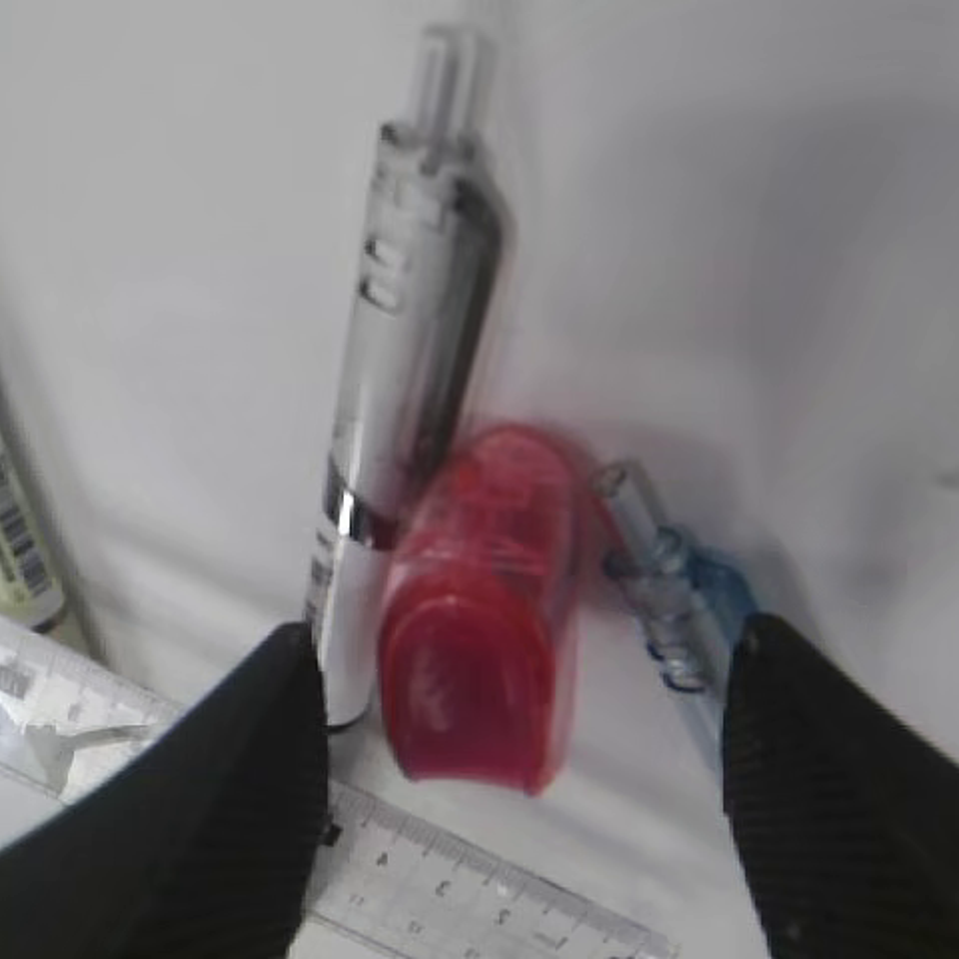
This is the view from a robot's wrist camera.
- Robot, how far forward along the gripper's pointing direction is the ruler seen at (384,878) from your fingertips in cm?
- Around 0.9 centimetres
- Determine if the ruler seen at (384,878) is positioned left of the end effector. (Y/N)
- Y
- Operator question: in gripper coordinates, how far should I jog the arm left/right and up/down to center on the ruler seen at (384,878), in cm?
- 2.0 centimetres to the left, 4.9 centimetres down
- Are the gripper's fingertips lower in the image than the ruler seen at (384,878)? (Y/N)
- N
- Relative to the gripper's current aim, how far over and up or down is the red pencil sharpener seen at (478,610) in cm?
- 0.4 centimetres to the left, 1.7 centimetres up
